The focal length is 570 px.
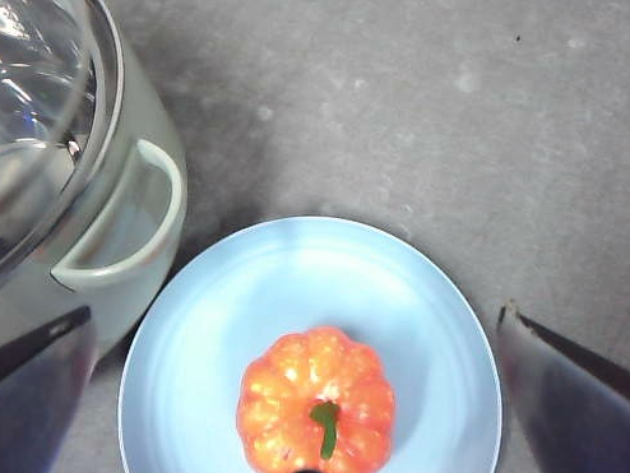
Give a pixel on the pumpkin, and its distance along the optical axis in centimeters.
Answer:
(316, 408), 27.1 centimeters

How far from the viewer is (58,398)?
0.358ft

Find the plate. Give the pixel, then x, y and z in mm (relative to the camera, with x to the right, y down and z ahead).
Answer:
(200, 342), at (-68, 63, 343)

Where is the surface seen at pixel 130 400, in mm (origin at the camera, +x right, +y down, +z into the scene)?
(-100, 90, 316)

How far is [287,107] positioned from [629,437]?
350 mm

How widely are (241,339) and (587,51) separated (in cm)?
31.8

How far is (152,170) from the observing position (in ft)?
0.885

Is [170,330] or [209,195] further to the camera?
[209,195]

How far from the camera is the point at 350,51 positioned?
42.9 centimetres

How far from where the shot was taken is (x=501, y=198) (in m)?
0.375

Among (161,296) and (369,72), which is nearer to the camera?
(161,296)

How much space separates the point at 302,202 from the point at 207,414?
144 millimetres

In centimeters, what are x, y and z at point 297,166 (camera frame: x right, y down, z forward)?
(-1.2, -4.8, 39.1)

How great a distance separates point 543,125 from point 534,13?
10.1cm

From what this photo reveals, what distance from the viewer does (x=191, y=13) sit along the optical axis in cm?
45.0

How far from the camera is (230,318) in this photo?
0.348 metres

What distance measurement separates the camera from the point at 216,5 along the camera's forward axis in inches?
17.84

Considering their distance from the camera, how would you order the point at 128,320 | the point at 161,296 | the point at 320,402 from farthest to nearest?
the point at 161,296 > the point at 128,320 > the point at 320,402

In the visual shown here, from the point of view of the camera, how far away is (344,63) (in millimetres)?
424
